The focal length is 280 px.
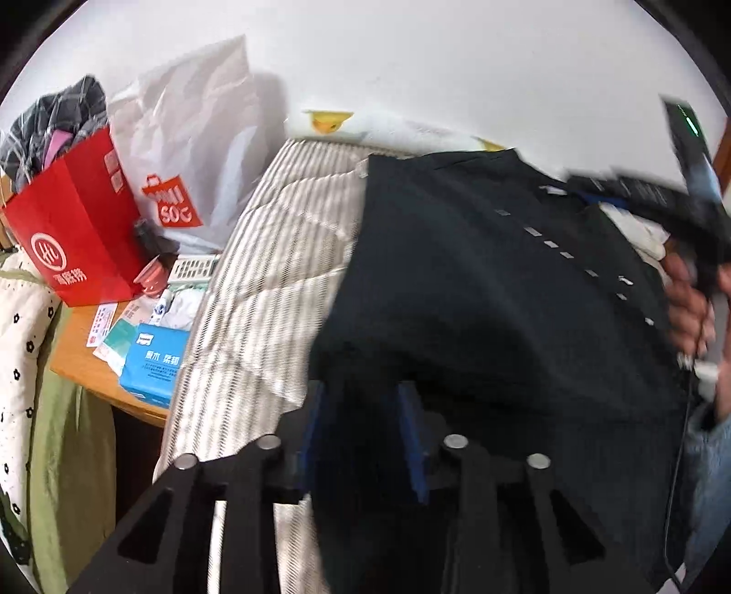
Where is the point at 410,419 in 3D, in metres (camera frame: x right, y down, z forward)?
(0.017, 0.036, 0.090)

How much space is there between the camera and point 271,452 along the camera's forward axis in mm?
72

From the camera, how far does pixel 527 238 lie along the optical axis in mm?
239

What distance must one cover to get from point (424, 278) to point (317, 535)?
164 mm

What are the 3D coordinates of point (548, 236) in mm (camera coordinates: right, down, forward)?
(217, -91, 263)

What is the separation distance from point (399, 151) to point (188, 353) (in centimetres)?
34.0

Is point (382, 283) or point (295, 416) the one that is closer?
point (295, 416)

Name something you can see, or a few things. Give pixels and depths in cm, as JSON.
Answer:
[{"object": "black shirt", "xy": [479, 297], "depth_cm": 17.1}, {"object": "bed", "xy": [274, 256], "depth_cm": 20.6}]

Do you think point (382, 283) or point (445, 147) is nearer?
point (382, 283)

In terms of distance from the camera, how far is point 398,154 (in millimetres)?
325

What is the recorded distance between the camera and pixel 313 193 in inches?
10.04

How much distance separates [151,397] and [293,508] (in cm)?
23.1

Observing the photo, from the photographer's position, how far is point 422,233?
20.0 cm

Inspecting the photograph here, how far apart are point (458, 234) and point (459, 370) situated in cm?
10.6

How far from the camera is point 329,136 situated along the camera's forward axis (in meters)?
0.311

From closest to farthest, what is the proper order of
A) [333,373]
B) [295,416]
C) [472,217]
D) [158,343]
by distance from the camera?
1. [295,416]
2. [333,373]
3. [472,217]
4. [158,343]

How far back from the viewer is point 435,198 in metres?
0.226

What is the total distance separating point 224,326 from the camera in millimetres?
169
